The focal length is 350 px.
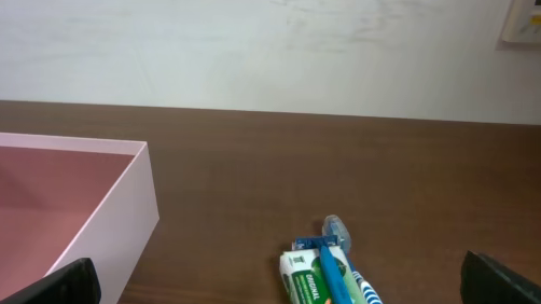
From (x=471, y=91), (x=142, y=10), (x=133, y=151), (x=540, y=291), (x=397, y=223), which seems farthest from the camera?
(x=471, y=91)

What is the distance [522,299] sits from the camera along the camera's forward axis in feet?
0.23

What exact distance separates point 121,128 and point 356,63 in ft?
1.30

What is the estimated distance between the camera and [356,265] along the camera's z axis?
12.82 inches

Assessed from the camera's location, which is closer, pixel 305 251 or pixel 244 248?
pixel 305 251

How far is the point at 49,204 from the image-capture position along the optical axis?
14.47 inches

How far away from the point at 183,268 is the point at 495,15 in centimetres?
56.8

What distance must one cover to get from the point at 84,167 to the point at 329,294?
10.07 inches

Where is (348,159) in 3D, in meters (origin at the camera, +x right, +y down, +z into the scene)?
(0.110, 0.010, 0.495)

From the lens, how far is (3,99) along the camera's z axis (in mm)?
641

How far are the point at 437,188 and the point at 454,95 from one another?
0.785 ft

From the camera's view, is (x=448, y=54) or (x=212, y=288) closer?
(x=212, y=288)

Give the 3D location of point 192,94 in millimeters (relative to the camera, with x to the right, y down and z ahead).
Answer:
(-139, -103, 620)

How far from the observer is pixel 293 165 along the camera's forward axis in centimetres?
47.6

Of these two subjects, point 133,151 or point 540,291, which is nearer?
point 540,291

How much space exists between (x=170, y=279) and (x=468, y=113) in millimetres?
565

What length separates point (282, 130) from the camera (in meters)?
0.57

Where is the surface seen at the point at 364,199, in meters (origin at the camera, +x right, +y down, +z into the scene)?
(0.111, 0.057, 0.415)

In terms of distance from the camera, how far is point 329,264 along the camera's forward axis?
0.28 meters

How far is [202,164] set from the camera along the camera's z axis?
0.47 m

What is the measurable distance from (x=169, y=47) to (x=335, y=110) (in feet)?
1.00

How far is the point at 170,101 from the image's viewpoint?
0.63m

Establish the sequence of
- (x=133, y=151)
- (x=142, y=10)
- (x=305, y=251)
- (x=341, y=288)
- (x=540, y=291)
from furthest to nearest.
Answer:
1. (x=142, y=10)
2. (x=133, y=151)
3. (x=305, y=251)
4. (x=341, y=288)
5. (x=540, y=291)
